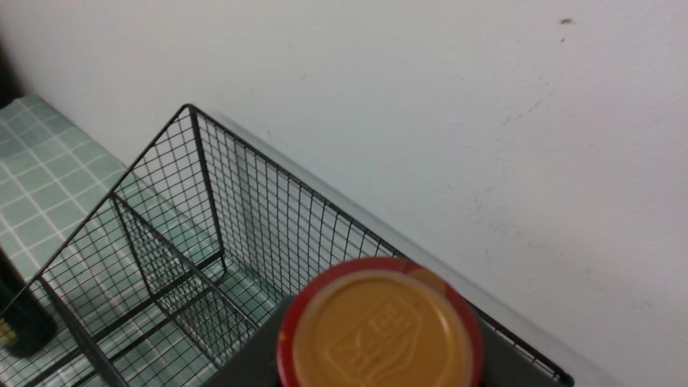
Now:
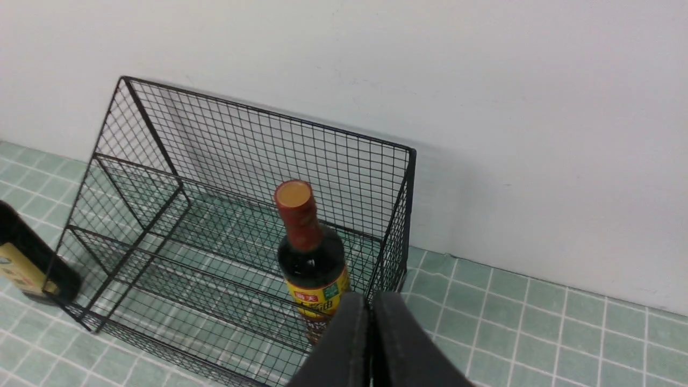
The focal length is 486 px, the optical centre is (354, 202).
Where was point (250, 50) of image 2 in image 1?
[356, 130]
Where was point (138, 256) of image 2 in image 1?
[128, 330]
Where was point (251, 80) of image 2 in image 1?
[343, 171]
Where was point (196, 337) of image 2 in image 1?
out of view
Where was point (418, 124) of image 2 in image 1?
[590, 340]
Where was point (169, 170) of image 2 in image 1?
[212, 229]
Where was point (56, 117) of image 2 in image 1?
[114, 124]
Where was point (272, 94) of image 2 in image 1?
[366, 199]
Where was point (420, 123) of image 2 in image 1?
[595, 341]
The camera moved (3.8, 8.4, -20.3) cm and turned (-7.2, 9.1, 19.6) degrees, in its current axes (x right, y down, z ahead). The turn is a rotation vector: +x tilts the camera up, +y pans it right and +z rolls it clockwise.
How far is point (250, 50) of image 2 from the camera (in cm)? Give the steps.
Match in image 1: (356, 130)
Lens distortion: small
Corrected for the turn = (356, 130) rotated by (7.2, -9.1, -19.6) degrees = (242, 83)
Shift in y = 83 - 50 = 33 px
Pixels from centre = 83 - 202 = -119 px
Depth = (focal length * move down - pixels from centre * move ahead) / shift = (486 * 8.4 - (-119) * (-20.3)) / 33 = (4082.4 - 2415.7) / 33 = 1666.7 / 33 = 50.5 cm
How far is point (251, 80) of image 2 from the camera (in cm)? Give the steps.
Match in image 1: (343, 171)
Lens distortion: small
Corrected for the turn = (343, 171) rotated by (7.2, -9.1, -19.6) degrees = (245, 128)
Shift in y = 128 - 80 = 48 px
Pixels from centre = 128 - 202 = -74 px
Depth = (focal length * move down - pixels from centre * move ahead) / shift = (486 * 8.4 - (-74) * (-20.3)) / 48 = (4082.4 - 1502.2) / 48 = 2580.2 / 48 = 53.8 cm
